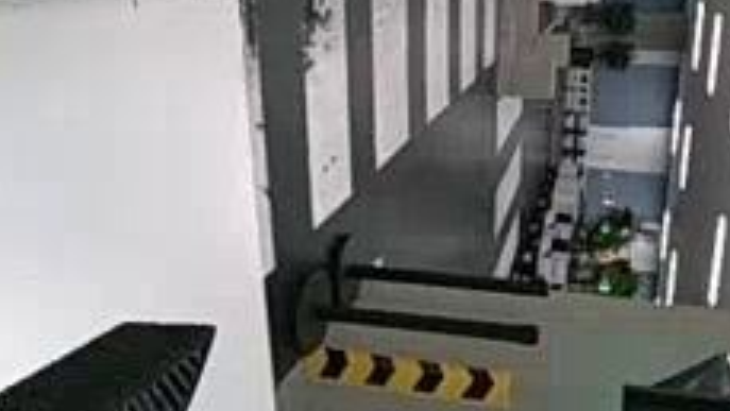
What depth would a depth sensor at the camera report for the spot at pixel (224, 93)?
About 0.620 m

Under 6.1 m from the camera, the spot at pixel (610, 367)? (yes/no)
Yes

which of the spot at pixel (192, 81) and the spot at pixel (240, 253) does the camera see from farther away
The spot at pixel (240, 253)

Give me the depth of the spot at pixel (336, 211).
About 2.959 m

